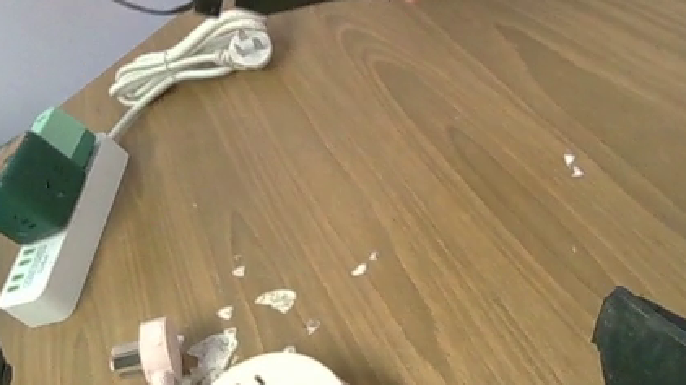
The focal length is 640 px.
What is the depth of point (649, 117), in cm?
31.7
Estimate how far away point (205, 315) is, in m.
0.38
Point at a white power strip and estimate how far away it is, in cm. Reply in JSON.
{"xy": [43, 288], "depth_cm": 43.5}
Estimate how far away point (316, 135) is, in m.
0.44
